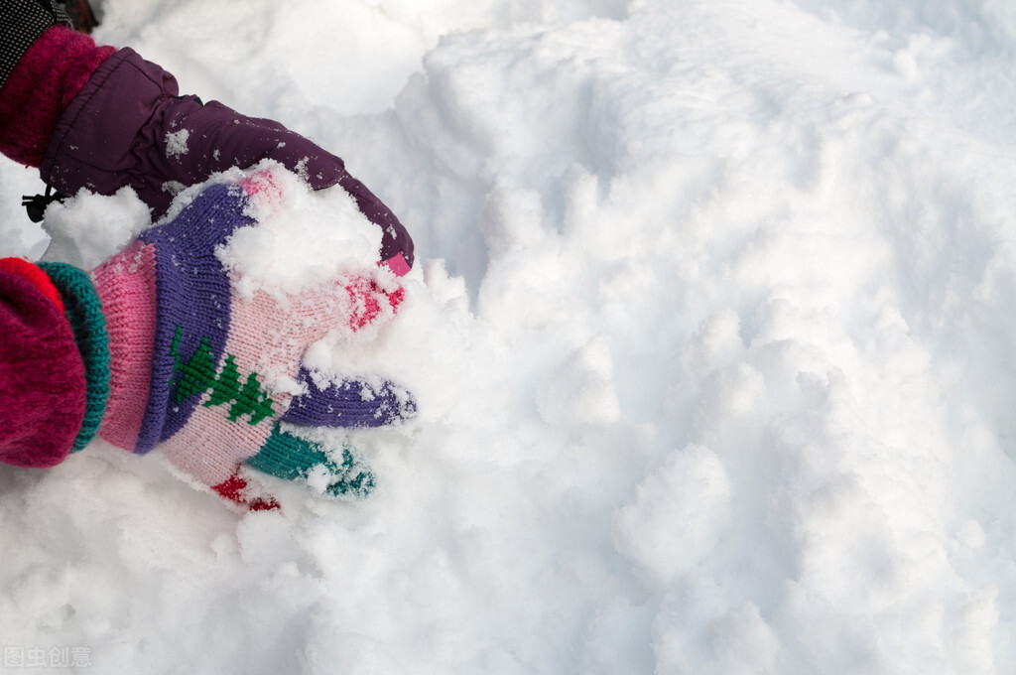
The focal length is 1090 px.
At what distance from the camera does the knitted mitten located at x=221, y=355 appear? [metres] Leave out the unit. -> 0.473
